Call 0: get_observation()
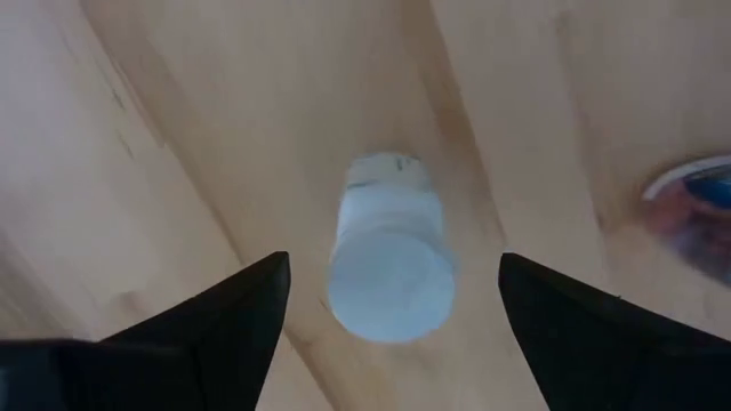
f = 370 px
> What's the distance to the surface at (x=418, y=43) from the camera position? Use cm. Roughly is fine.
17 cm
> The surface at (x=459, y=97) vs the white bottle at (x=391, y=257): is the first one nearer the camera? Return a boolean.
false
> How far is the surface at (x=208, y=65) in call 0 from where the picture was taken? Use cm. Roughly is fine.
17 cm
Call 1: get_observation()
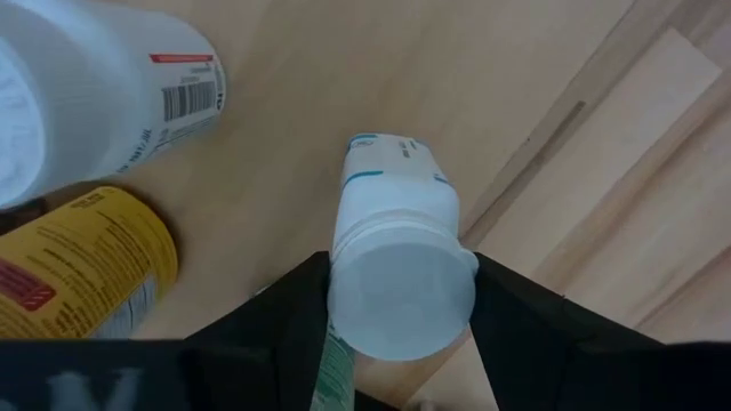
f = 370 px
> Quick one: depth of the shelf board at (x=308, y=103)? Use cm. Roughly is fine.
16 cm
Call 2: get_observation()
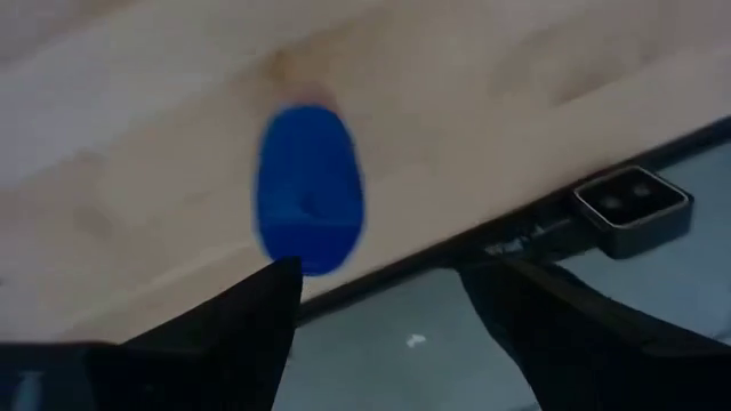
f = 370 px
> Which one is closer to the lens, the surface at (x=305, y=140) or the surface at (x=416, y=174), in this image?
the surface at (x=305, y=140)
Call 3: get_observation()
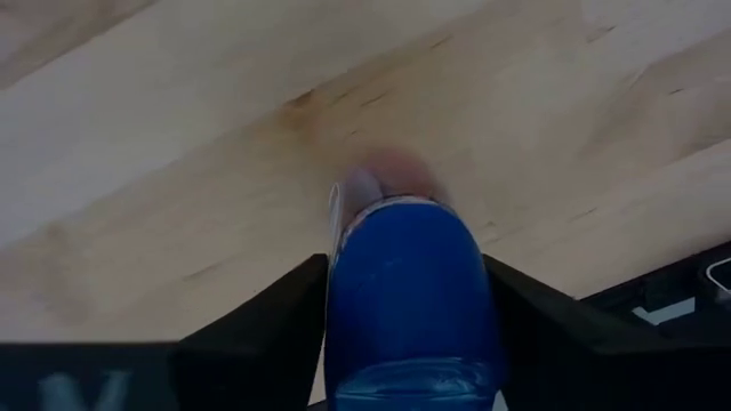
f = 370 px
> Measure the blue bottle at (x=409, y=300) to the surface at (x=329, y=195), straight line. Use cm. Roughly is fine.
9 cm
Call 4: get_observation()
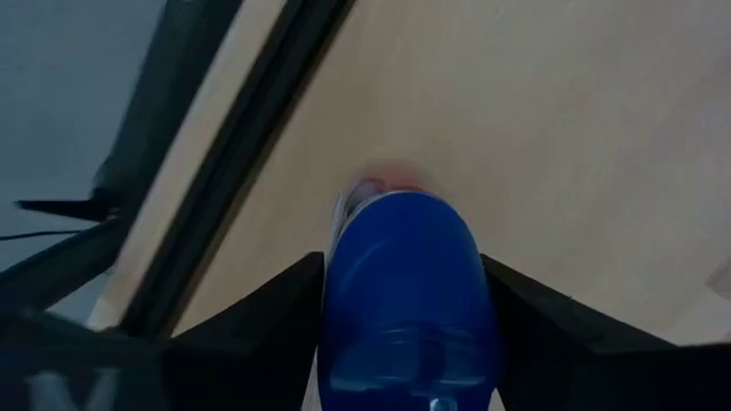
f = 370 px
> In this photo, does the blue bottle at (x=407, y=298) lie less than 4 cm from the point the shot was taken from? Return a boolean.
false
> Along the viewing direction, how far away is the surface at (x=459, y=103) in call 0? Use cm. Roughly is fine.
18 cm
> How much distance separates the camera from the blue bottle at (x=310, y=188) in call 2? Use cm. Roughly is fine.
14 cm
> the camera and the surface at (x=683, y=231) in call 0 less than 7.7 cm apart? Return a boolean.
false
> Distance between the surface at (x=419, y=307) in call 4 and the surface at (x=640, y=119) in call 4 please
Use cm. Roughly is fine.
13 cm
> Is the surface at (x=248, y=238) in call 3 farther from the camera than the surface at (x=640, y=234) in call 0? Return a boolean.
false
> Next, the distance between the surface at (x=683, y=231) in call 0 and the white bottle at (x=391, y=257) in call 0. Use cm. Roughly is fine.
14 cm
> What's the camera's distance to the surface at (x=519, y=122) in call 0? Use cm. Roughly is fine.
18 cm
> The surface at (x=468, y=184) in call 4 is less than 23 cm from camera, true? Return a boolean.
true
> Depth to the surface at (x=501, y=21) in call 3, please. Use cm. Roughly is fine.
13 cm
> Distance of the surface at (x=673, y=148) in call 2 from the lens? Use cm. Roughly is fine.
24 cm
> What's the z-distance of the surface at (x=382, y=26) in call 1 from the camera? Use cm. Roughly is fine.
15 cm
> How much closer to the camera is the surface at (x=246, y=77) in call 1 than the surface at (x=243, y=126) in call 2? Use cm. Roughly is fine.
5 cm
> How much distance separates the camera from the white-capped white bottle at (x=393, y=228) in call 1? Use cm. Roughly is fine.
9 cm
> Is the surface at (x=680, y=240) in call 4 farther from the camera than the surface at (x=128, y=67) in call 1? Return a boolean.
true
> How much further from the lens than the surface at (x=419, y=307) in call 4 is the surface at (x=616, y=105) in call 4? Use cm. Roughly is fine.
7 cm
